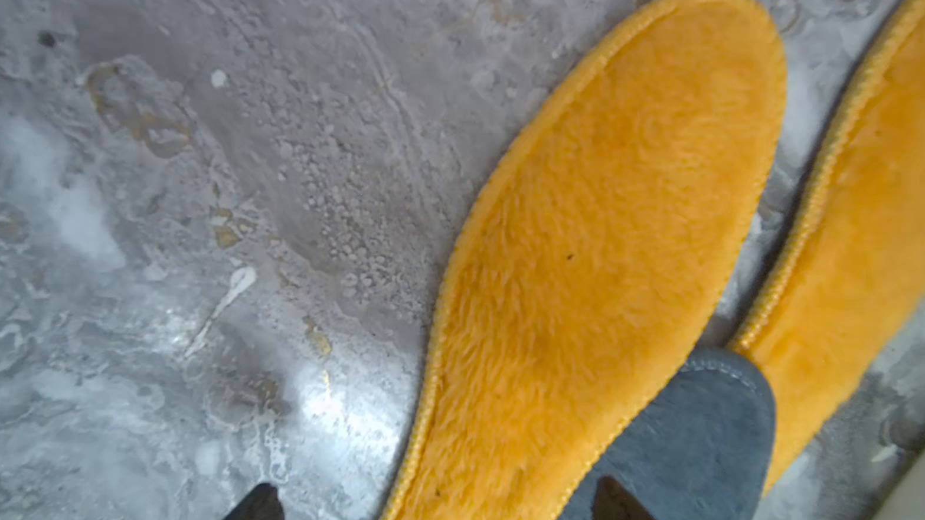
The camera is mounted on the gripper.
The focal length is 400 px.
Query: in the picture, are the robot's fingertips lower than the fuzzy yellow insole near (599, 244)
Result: yes
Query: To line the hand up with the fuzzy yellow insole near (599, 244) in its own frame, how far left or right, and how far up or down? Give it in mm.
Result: right by 44 millimeters, up by 46 millimeters
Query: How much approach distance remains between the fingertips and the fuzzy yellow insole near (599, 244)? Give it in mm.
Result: 38 millimeters
